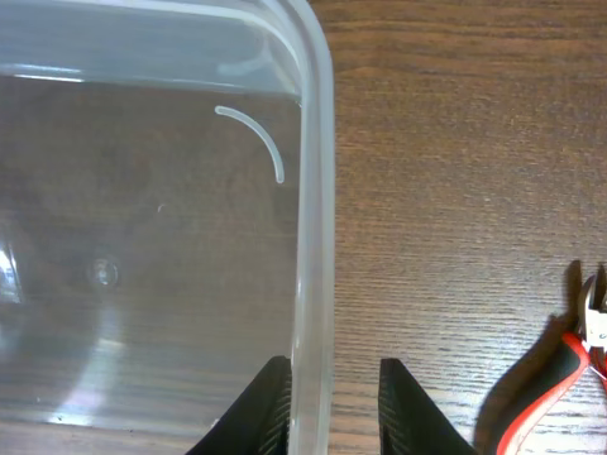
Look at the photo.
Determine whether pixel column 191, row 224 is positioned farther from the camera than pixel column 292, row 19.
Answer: yes
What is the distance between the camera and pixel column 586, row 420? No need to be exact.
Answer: 18 cm
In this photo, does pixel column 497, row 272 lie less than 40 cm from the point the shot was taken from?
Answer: yes
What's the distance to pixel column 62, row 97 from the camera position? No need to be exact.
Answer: 17 cm
